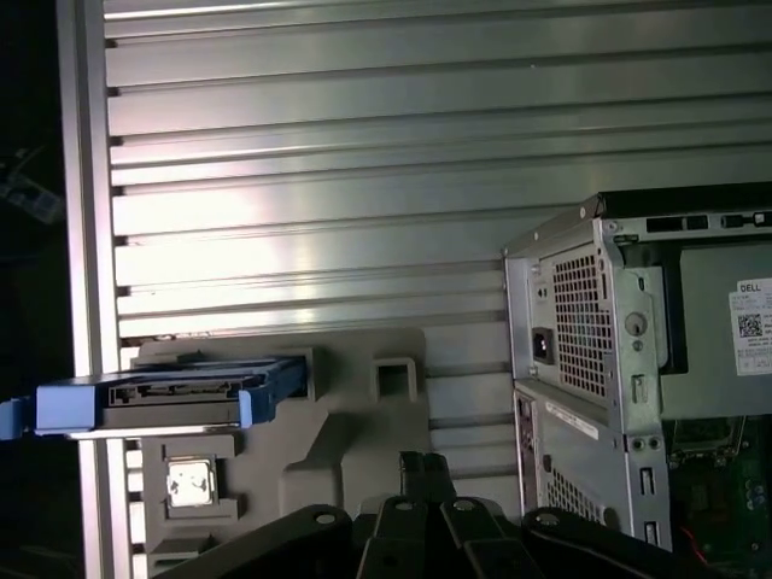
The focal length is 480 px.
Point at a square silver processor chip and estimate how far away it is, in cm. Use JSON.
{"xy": [191, 475], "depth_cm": 34.6}
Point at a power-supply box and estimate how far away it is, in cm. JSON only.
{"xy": [639, 292], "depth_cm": 19.8}
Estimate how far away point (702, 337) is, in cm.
21.1
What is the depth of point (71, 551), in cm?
117.8
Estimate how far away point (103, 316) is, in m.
0.371
